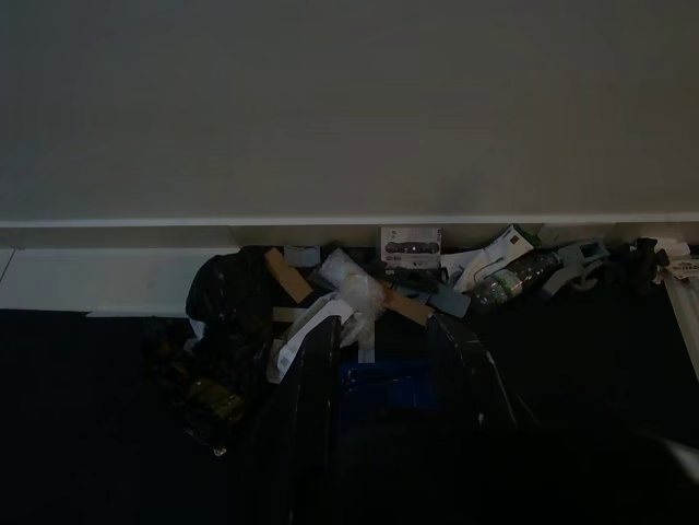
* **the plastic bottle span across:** 2.1 inches
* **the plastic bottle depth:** 31.6 inches
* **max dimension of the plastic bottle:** 7.2 inches
